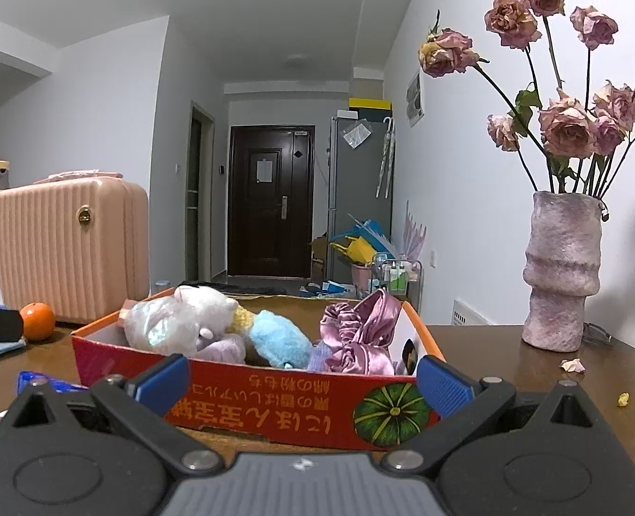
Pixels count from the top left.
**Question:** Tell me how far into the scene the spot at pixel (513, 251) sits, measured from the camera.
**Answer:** 98.8 cm

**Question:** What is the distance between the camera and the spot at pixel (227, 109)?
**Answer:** 455.7 cm

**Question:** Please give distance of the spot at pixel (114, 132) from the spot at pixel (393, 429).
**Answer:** 310.8 cm

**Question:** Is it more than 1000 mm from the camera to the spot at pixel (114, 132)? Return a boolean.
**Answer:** True

